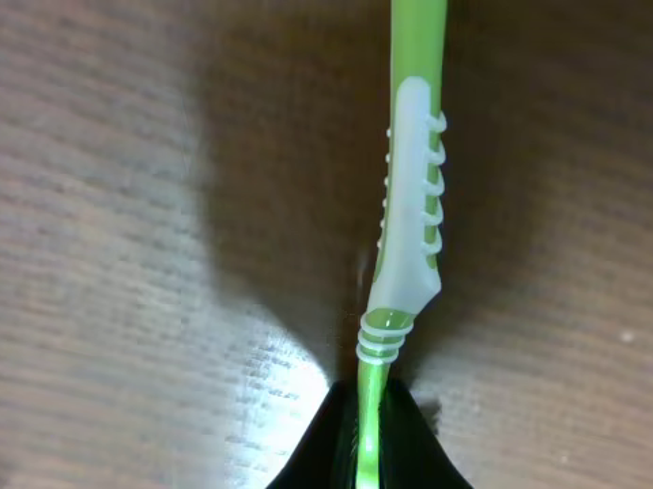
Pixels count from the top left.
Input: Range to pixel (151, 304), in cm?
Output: about 9.0 cm
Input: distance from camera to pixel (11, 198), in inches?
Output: about 3.2 in
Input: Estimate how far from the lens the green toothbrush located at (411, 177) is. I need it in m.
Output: about 0.071 m
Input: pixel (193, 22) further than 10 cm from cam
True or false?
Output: false
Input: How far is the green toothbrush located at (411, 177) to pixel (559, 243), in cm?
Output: about 3.2 cm
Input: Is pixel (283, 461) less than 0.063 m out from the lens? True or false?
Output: false
